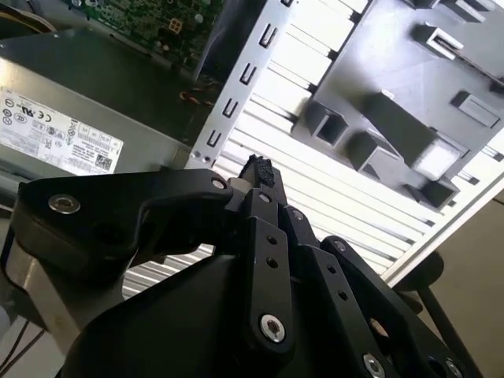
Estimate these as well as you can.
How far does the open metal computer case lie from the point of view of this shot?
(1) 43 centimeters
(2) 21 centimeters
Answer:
(2)
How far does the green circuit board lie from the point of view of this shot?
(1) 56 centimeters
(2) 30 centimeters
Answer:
(2)
